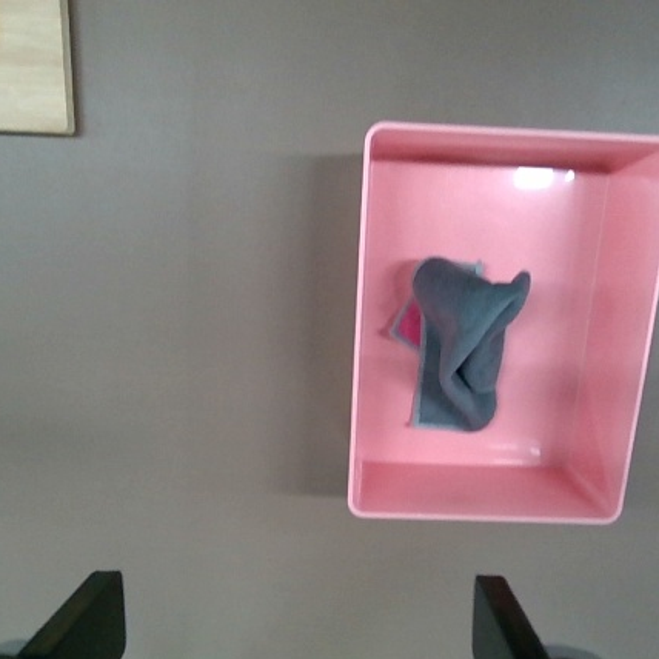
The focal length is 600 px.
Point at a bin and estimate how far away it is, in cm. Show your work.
Position in the image: (633, 308)
Endpoints: (503, 521), (523, 129)
Size in pixels = sqrt((523 - 503)^2 + (521 - 129)^2) = 393 px
True size: about 32.5 cm
Distance from the camera = focal length * true size / size in pixels = 600 * 32.5 / 393 = 49.6 cm
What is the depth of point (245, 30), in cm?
51.2
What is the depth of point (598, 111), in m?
0.53
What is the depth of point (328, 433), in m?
0.60
